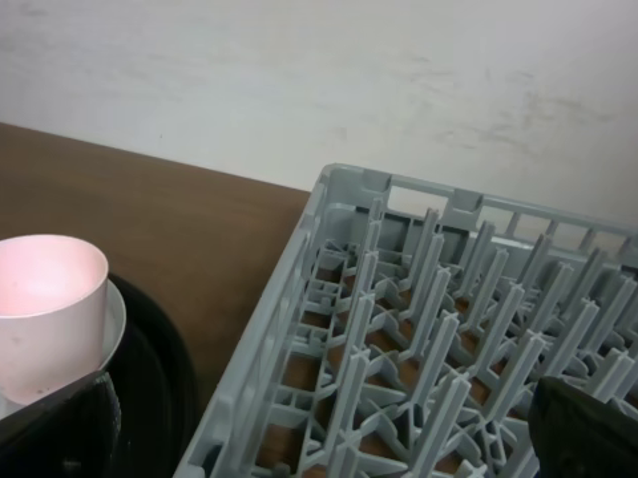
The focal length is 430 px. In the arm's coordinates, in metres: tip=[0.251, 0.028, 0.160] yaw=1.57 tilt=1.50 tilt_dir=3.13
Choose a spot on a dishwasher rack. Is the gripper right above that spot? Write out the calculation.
Dishwasher rack: pixel (459, 359)
Spot straight below the gripper: below the picture
Error right in the picture ≈ 0.139 m
Error up in the picture ≈ 0.199 m
Picture right, in the arm's axes = (cos(yaw), sin(yaw)) = (cos(1.57), sin(1.57)) = (0.001, 1.000)
Picture up, in the arm's axes = (-sin(yaw), cos(yaw)) = (-1.000, 0.001)
Move = error right × picture right + error up × picture up = 0.139 × (0.001, 1.000) + 0.199 × (-1.000, 0.001) = (-0.199, 0.139) m
New position = tip + move = (0.251, 0.028) + (-0.199, 0.139) = (0.052, 0.167) m
Length of the move = √((-0.199)² + 0.139²) = 0.243 m
Lined up (within 0.02 m)? 0.243 ≥ 0.02, so no
